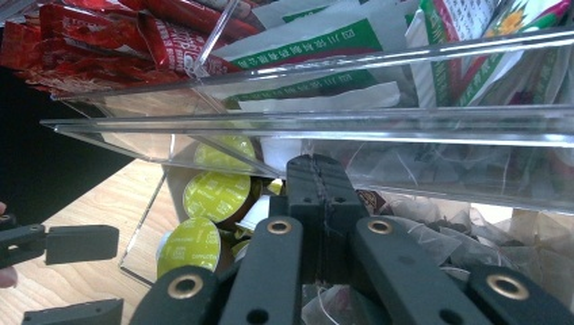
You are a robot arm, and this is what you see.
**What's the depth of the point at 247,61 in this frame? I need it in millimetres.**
Around 119 mm.

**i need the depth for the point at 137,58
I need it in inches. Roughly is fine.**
Estimated at 5 in.

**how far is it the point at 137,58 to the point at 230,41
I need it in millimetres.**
I'd say 41 mm.

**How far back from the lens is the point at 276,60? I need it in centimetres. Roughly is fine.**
Looks like 11 cm.

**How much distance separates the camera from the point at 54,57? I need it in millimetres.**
That's 153 mm.

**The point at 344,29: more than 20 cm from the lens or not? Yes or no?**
No

